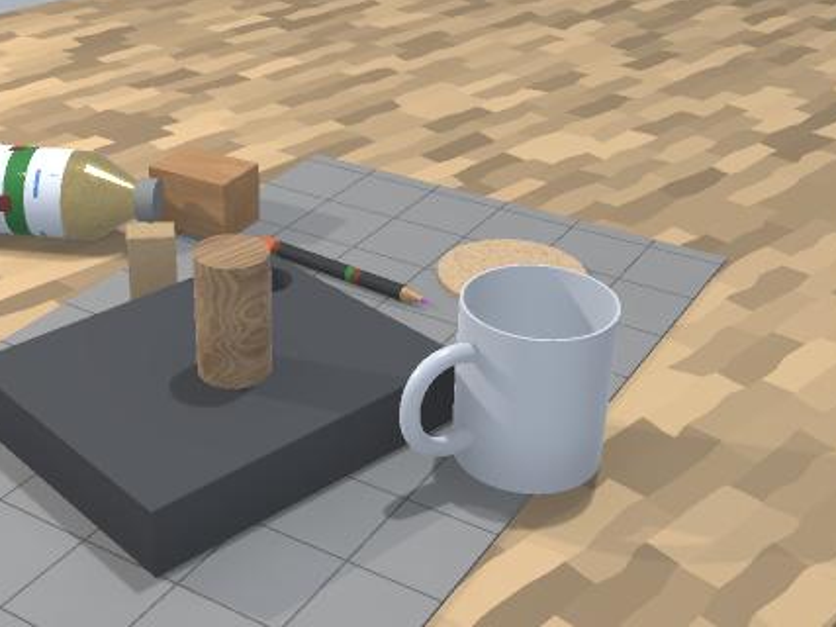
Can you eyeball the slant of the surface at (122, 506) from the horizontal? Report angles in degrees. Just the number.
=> 90
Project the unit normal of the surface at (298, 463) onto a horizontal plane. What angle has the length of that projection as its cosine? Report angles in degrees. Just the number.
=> 0
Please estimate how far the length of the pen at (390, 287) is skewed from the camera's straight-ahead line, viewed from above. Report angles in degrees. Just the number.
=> 58
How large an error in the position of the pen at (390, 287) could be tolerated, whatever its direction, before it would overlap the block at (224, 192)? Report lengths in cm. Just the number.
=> 2.7
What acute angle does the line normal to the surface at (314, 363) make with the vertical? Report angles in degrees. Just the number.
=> 0
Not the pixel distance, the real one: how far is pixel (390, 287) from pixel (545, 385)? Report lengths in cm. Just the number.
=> 22.0
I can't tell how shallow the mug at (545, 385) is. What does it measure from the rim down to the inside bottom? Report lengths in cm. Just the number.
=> 8.3
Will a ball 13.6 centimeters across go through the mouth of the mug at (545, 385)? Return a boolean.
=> False
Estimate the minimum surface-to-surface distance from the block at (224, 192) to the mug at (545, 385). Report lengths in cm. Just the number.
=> 26.1
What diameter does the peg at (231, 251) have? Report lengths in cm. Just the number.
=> 3.9
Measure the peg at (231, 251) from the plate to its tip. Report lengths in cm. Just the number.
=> 7.0
